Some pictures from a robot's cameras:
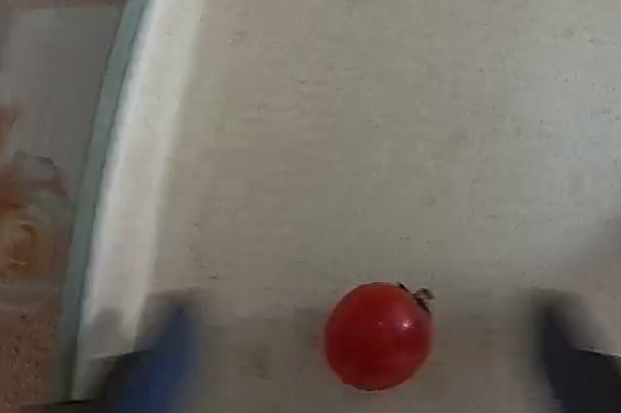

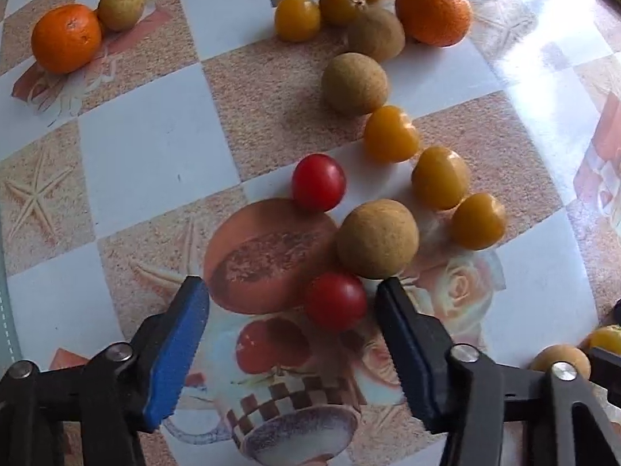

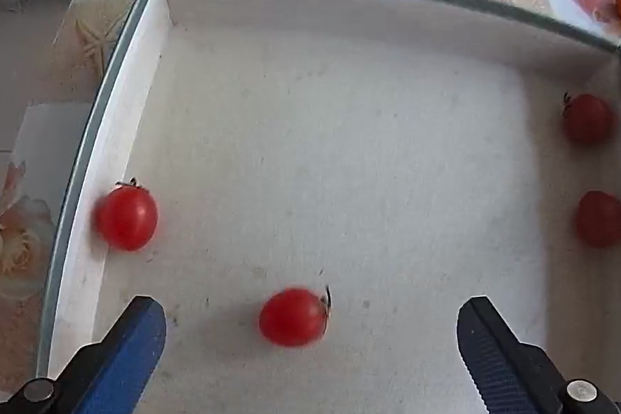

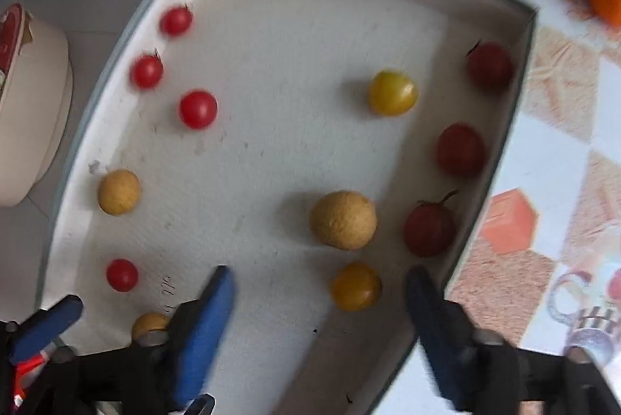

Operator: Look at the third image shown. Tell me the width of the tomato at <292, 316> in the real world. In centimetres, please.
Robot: 2.2
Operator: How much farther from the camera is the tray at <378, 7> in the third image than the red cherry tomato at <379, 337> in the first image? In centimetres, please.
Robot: 5.6
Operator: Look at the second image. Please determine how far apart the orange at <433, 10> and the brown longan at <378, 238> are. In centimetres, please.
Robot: 10.0
